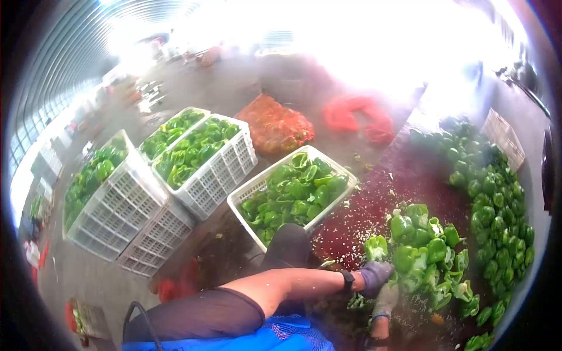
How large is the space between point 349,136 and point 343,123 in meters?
0.138

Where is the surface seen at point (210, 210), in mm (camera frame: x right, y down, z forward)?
(-377, 214, 865)

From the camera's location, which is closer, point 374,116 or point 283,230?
point 283,230

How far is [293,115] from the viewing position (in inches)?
49.34

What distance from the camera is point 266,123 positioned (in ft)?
3.984

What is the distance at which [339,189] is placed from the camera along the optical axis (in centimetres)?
75.7

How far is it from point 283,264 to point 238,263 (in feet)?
1.754

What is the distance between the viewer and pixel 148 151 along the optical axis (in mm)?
839

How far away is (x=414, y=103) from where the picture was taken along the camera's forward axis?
5.137 feet

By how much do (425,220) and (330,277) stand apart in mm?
435

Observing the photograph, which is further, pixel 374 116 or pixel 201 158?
pixel 374 116

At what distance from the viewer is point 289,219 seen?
0.784 meters

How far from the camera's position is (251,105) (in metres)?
1.459

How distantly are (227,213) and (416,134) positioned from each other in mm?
1168

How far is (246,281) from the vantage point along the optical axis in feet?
0.819

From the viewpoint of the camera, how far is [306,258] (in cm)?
49.2

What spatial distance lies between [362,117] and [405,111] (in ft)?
1.648

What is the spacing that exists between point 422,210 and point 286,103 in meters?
1.582

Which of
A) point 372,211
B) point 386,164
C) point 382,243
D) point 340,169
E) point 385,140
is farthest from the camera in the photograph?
point 385,140

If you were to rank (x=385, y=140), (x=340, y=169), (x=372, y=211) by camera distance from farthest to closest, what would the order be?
(x=385, y=140)
(x=340, y=169)
(x=372, y=211)

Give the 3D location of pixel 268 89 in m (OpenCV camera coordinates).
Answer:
(-0.154, -0.844, 1.767)

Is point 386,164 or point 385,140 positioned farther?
point 385,140

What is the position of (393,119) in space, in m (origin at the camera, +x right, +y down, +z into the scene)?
(1.000, -0.446, 1.355)
